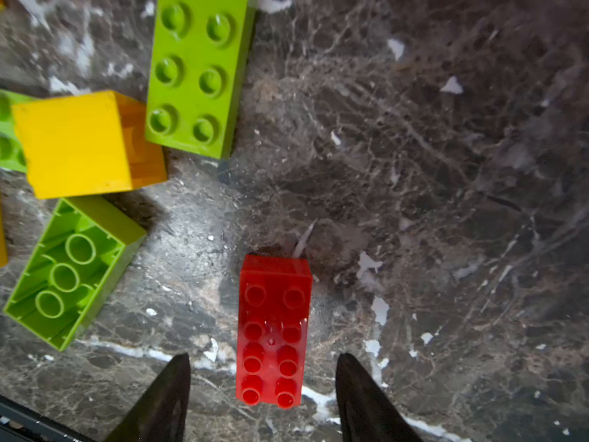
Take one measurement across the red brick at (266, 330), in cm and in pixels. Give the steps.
Actual size ≈ 3.1 cm
Endpoints: (238, 328), (308, 333)
Size in pixels = √((308 - 238)² + (333 - 328)²) = 70 px
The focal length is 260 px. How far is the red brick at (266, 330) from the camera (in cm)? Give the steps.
Depth = focal length × actual size / size in pixels = 260 × 3.1 / 70 = 11.5 cm
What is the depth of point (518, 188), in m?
0.114
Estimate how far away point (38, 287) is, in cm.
12.9
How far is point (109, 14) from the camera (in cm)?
11.0
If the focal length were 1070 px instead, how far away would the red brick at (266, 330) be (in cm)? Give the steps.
Depth = focal length × actual size / size in pixels = 1070 × 3.1 / 70 = 47.4 cm
